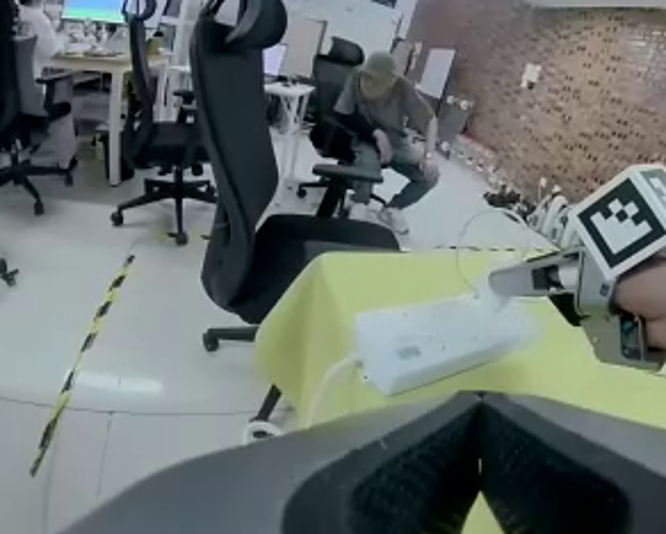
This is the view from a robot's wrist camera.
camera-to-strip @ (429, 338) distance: 1 foot.
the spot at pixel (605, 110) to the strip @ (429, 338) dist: 11 feet.
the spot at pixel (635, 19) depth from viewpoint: 6 feet.
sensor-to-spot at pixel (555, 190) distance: 10 feet.
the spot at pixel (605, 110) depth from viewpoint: 7 feet.
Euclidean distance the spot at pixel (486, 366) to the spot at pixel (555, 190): 11 feet.
